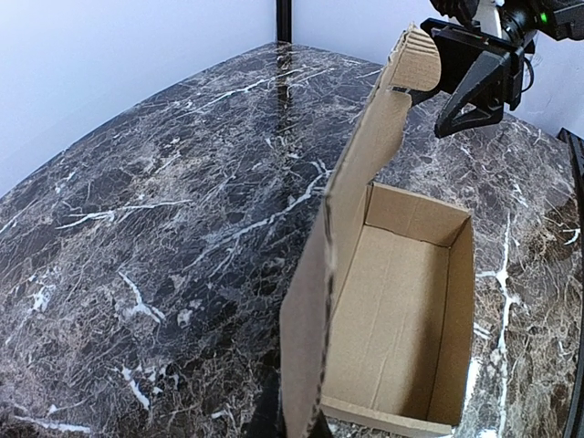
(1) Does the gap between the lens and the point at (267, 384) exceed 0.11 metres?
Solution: yes
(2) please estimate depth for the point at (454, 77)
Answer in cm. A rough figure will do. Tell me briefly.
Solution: Seen from the camera, the point at (454, 77) lies at a depth of 23 centimetres.
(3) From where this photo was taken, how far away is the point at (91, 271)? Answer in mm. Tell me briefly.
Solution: The point at (91, 271) has a depth from the camera of 261 millimetres.
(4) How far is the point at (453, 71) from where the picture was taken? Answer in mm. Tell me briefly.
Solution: From the viewpoint of this photo, the point at (453, 71) is 226 millimetres away.
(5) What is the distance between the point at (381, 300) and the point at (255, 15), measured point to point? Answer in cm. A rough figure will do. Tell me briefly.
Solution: Measured point to point, the point at (381, 300) and the point at (255, 15) are 71 centimetres apart.
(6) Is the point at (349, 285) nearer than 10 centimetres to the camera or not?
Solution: no
